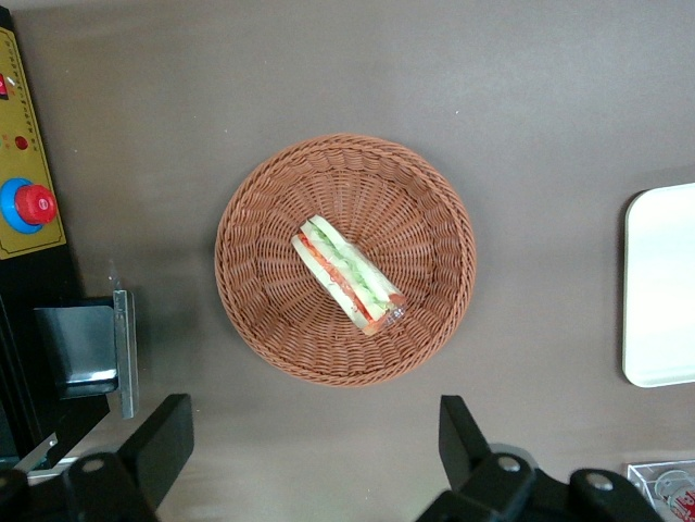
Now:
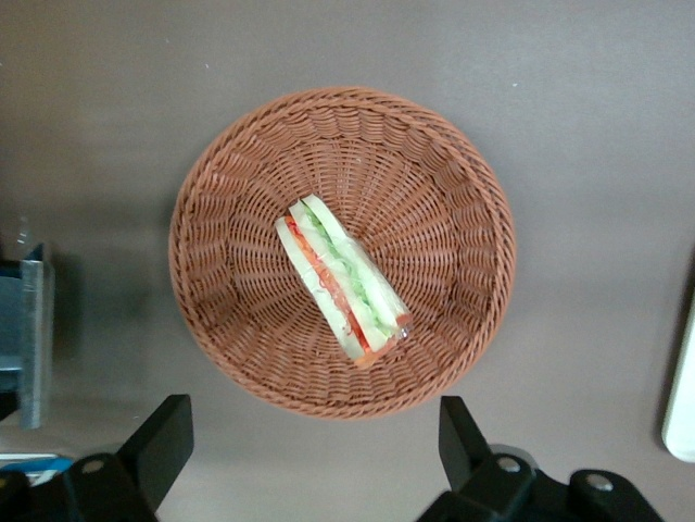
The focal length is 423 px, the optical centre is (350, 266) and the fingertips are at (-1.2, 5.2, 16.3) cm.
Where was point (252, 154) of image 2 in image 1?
[268, 191]
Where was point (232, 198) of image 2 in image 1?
[256, 226]
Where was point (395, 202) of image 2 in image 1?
[379, 212]
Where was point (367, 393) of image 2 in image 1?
[379, 362]
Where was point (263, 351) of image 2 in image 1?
[294, 341]
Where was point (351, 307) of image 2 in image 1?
[355, 292]
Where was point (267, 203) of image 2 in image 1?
[283, 226]
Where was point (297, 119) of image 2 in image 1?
[298, 162]
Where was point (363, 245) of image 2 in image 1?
[359, 247]
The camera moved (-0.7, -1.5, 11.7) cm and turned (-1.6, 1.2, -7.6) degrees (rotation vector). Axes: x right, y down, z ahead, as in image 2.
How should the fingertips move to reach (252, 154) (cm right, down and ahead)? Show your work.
Match in image 1: (268, 191)
Lens distortion: small
Without the rotation = (268, 191) rotated by (1.6, -1.2, 7.6) degrees = (270, 168)
Shift in x = 270 - 252 = 18 px
Pixels from centre = 270 - 350 = -80 px
Depth = (focal length × move right - pixels from centre × move ahead) / shift = (423 × (-0.7) - (-80) × 11.7) / 18 = (-296.1 - (-936)) / 18 = 639.9 / 18 = 35.5 cm
Right of the camera = (x - centre x) × depth / focal length = (252 - 350) × 35.5 / 423 = -8.2 cm
Down from the camera = (y - centre y) × depth / focal length = (154 - 266) × 35.5 / 423 = -9.4 cm
From the fingertips = (right, down, depth) - fingertips = (-8.2, -9.4, 35.5) - (-1.2, 5.2, 16.3) = (-7.0, -14.6, 19.2) cm
Between the fingers? no
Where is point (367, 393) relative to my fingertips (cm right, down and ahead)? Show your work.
Match in image 1: (379, 362)
Lens distortion: small
Without the rotation = (379, 362) rotated by (1.6, -1.2, 7.6) degrees = (358, 352)
Shift in y = 352 - 393 = -41 px
Pixels from centre = 352 - 266 = 86 px
Depth = (focal length × move down - pixels from centre × move ahead) / shift = (423 × (-1.5) - 86 × 11.7) / (-41) = (-634.5 - 1006.2) / (-41) = -1640.7 / (-41) = 40.0 cm
Right of the camera = (x - centre x) × depth / focal length = (367 - 350) × 40.0 / 423 = 1.6 cm
Down from the camera = (y - centre y) × depth / focal length = (393 - 266) × 40.0 / 423 = 12.0 cm
From the fingertips = (right, down, depth) - fingertips = (1.6, 12.0, 40.0) - (-1.2, 5.2, 16.3) = (2.8, 6.8, 23.7) cm
Between the fingers? no
